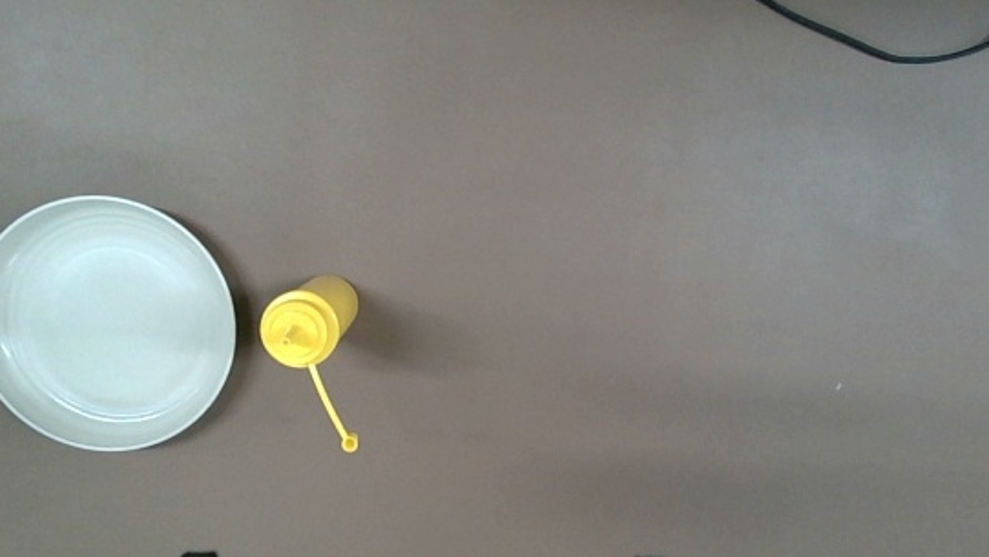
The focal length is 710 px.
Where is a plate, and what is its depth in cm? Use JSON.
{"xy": [99, 307], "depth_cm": 55.3}
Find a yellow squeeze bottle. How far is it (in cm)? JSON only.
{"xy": [305, 320], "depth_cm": 42.1}
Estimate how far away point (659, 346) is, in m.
0.592
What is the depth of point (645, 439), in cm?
60.4
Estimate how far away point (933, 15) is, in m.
0.565
